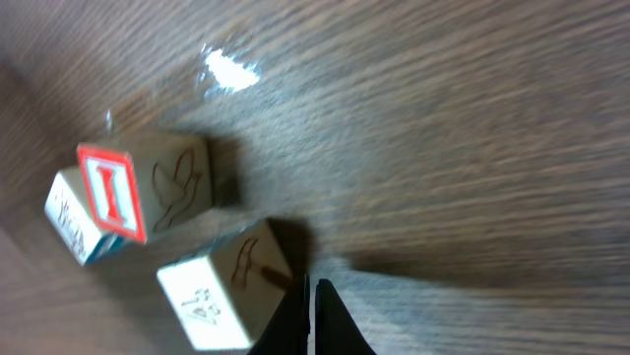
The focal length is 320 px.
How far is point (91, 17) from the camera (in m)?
0.13
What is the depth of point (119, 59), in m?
0.13
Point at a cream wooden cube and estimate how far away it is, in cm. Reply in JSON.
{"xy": [93, 243], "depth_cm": 12.1}
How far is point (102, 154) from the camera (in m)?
0.10
